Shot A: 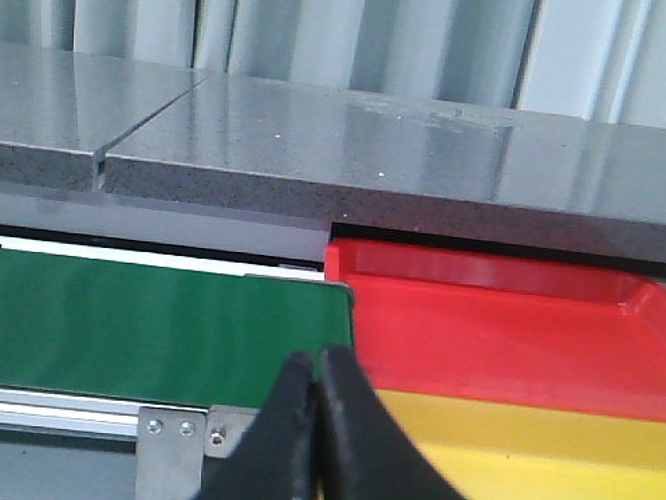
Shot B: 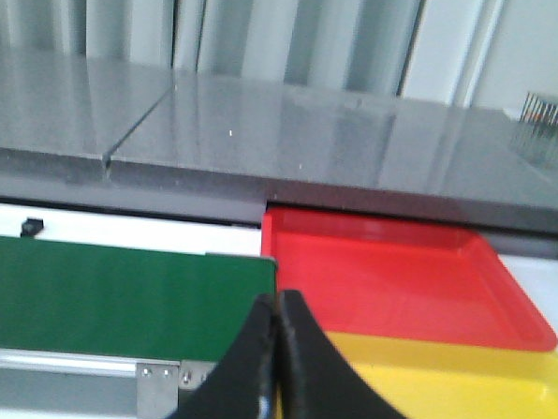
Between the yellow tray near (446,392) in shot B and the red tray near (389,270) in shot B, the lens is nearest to the yellow tray.
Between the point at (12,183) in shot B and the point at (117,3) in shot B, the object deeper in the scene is the point at (117,3) in shot B.
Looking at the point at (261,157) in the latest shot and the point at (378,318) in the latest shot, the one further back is the point at (261,157) in the latest shot.
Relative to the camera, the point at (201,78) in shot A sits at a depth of 42.7 in.
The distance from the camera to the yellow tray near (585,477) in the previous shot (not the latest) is 16.6 in.
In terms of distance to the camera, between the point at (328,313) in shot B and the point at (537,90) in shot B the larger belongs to the point at (537,90) in shot B.
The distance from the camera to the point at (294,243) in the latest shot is 26.0 in.
